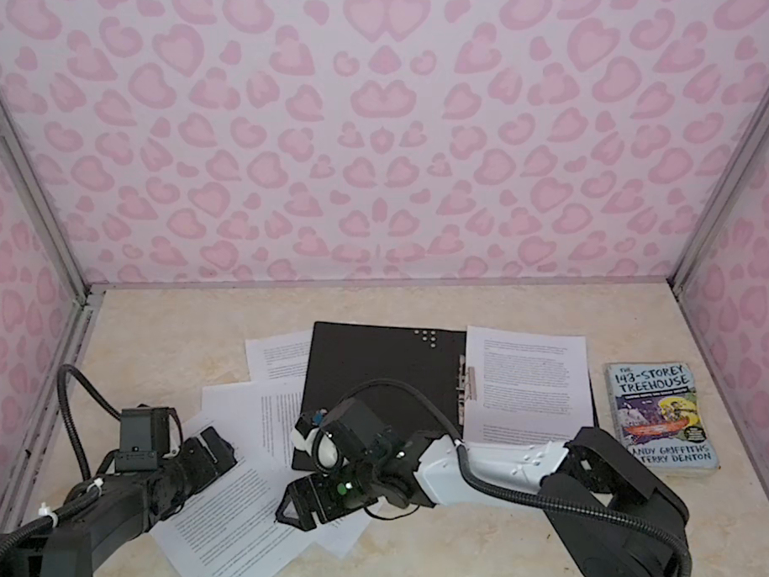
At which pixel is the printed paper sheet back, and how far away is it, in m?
(273, 355), 1.129 m
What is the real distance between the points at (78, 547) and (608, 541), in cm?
41.6
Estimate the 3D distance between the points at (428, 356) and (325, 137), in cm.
41.4
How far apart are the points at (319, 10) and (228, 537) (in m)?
0.77
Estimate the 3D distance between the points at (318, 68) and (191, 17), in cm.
19.4
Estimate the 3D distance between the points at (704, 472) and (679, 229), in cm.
47.5
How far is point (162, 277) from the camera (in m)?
1.26
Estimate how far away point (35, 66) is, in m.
0.93
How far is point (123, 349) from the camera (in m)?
1.15
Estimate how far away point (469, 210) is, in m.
1.14
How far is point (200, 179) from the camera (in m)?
1.09
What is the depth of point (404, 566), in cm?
88.7
